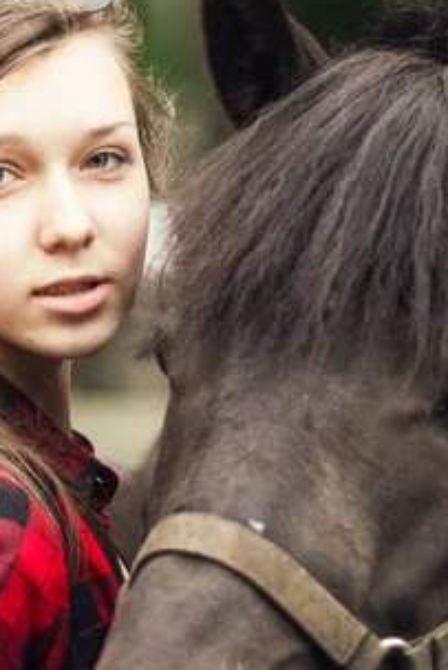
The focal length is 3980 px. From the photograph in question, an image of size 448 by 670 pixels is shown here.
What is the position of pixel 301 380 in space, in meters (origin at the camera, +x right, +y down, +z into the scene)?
(0.09, 0.05, 4.67)

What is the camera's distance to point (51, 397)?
18.1 ft

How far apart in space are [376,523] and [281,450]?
14 centimetres

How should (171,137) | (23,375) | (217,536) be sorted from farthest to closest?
1. (171,137)
2. (23,375)
3. (217,536)

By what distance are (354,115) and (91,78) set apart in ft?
1.21

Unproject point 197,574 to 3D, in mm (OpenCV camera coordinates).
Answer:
(-29, 267, 4434)

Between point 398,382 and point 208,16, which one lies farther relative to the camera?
point 208,16

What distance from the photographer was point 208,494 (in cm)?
455

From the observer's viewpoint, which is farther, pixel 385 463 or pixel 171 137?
pixel 171 137

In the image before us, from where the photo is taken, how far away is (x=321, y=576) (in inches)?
177

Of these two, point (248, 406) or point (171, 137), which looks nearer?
point (248, 406)

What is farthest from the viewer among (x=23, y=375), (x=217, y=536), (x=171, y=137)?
(x=171, y=137)

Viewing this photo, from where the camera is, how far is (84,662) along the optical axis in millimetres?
4851

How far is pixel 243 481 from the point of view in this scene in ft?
14.9

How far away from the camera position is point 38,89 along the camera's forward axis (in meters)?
5.12

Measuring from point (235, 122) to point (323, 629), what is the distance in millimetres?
1492

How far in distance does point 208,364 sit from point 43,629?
1.36 ft

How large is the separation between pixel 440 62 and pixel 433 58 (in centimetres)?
4

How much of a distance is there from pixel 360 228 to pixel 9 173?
54 centimetres

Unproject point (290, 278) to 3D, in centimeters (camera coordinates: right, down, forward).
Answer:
(8, -7, 480)

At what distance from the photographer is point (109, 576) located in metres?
4.99

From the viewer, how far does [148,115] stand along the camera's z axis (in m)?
5.90

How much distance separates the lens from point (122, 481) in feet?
23.0
